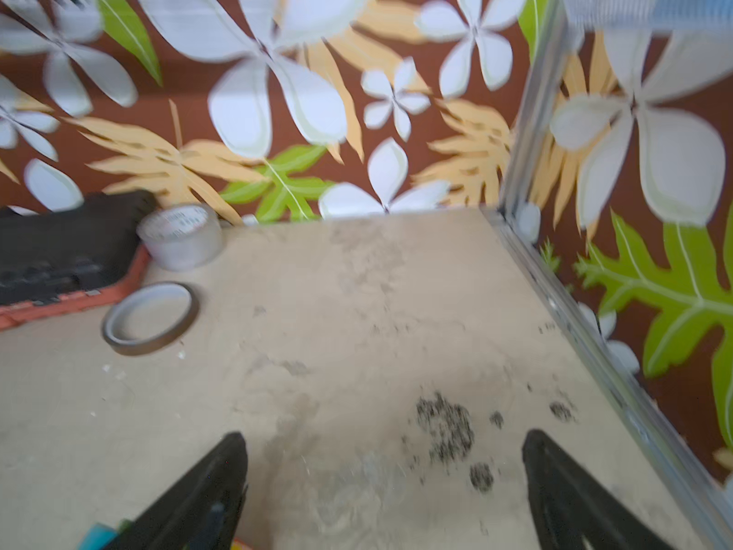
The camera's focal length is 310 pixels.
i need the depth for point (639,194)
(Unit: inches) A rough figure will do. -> approx. 12 in
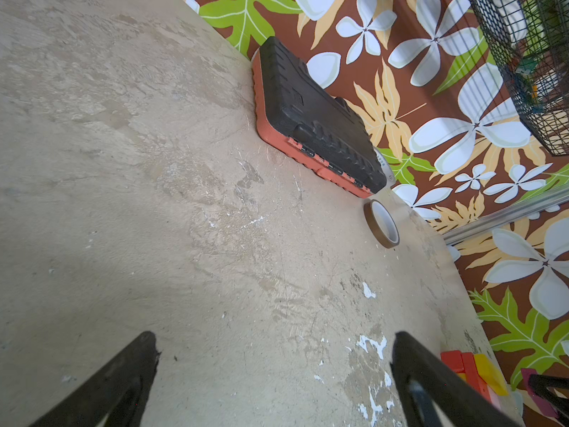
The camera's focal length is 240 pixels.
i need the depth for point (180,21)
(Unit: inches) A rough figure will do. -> approx. 13 in
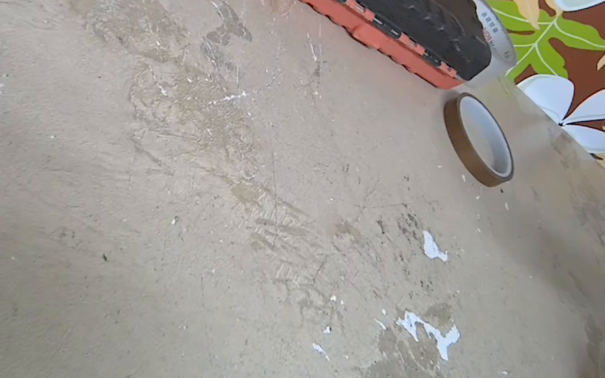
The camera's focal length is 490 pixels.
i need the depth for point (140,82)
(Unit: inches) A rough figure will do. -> approx. 10 in
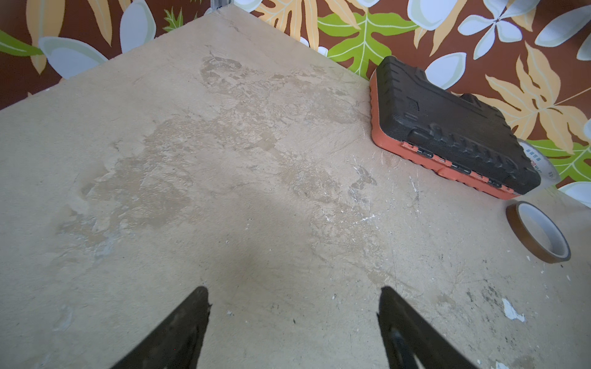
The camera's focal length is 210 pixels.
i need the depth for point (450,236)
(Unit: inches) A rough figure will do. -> approx. 11 in
